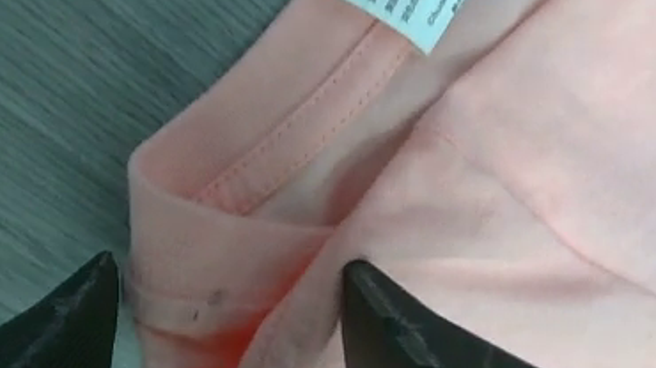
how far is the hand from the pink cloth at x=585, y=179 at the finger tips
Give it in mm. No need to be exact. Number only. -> 92
